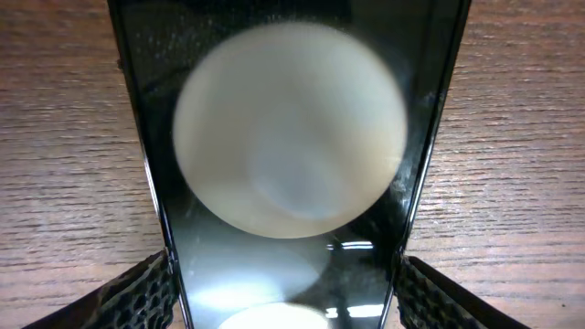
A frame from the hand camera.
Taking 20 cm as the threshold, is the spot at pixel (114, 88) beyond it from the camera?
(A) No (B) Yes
A
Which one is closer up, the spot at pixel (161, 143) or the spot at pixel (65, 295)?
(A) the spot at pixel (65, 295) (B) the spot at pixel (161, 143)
B
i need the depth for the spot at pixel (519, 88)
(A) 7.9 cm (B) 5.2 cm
A
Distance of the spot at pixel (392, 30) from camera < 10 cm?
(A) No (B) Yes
B
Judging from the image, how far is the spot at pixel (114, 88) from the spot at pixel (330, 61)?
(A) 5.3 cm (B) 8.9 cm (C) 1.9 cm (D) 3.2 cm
A
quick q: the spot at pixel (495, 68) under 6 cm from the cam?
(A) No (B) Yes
A
